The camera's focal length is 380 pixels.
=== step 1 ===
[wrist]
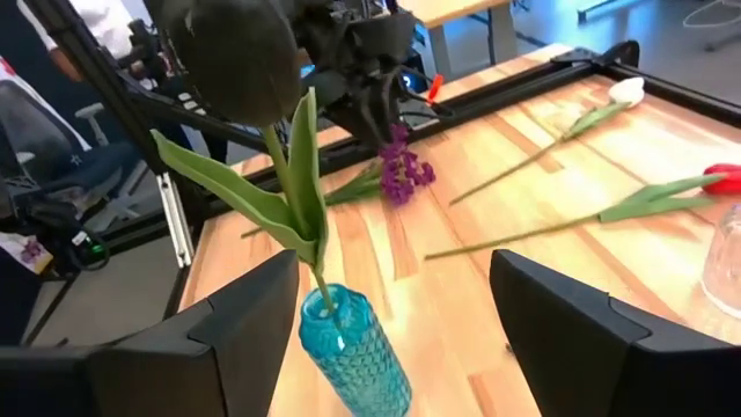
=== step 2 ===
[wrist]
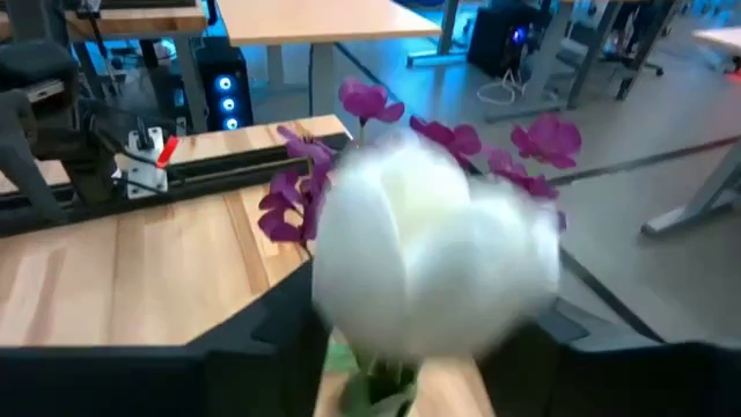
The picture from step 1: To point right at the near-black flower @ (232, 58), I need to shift 4 cm left and 6 cm up.
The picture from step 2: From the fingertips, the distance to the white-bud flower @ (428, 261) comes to 4 cm.
